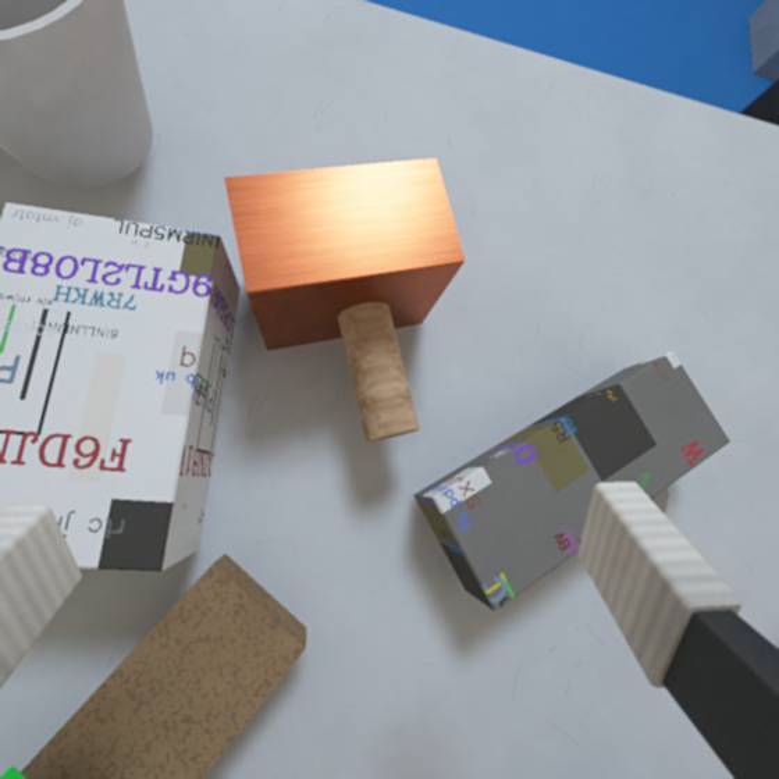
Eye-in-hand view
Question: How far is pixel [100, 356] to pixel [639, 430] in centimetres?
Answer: 20.7 cm.

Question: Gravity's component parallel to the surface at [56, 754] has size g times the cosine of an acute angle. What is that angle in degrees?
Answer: 90 degrees.

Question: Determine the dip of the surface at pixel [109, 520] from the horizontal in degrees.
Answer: 0 degrees.

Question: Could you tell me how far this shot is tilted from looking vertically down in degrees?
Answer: 16 degrees.

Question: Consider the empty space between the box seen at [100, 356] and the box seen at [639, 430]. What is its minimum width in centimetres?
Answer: 8.7 cm.

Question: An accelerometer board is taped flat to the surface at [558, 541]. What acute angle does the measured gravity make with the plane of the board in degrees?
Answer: 90 degrees.

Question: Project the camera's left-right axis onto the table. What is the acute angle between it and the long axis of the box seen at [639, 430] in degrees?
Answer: 29 degrees.

